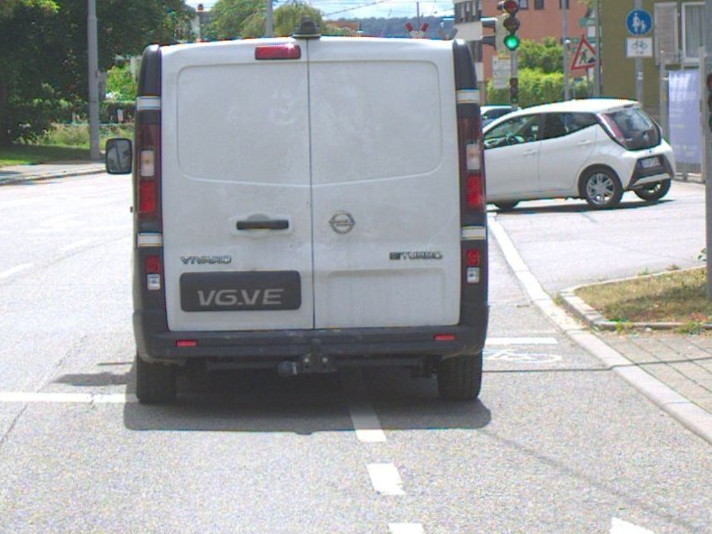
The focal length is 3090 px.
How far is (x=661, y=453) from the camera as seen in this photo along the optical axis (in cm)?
1418

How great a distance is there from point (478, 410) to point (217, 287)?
170cm

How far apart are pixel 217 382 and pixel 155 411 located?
1.20 ft

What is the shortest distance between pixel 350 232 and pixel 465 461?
219 centimetres

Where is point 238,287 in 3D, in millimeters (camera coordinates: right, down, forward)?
(-588, 103, 15505)

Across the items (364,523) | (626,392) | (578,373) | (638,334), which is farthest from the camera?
(638,334)

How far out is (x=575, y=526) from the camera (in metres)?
11.7

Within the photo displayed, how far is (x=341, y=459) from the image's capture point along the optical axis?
1399 cm

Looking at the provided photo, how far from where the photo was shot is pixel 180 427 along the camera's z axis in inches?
605

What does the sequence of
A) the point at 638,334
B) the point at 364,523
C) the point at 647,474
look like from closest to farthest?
the point at 364,523
the point at 647,474
the point at 638,334

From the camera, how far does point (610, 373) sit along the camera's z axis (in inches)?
720

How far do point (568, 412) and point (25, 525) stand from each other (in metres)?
5.10

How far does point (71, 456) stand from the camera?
14.1 m

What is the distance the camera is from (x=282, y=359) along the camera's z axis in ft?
50.7

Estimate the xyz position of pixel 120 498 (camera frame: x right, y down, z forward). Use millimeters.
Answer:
(-958, 936, 12615)

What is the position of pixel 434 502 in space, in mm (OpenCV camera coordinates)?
(311, 930, 12377)

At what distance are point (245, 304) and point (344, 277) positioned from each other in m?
0.53

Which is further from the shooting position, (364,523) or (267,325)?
(267,325)

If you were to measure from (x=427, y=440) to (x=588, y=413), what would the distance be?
1513 mm

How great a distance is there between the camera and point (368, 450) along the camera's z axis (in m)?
14.3

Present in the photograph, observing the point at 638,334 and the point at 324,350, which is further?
the point at 638,334

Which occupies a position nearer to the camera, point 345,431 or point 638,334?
point 345,431

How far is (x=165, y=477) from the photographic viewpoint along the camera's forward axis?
13209 mm
